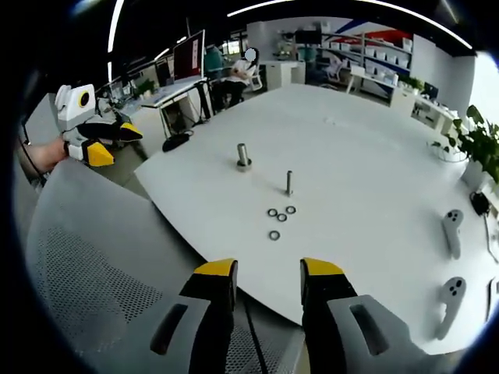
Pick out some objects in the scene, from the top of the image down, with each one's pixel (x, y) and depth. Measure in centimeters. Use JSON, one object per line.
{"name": "white desk", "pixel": [279, 74], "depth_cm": 284.7}
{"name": "white desk", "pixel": [147, 114], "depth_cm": 152.1}
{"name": "thin metal bolt", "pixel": [242, 149], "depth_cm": 35.0}
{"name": "white desk", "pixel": [275, 179], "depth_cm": 35.9}
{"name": "black metal ring", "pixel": [274, 235], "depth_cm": 26.8}

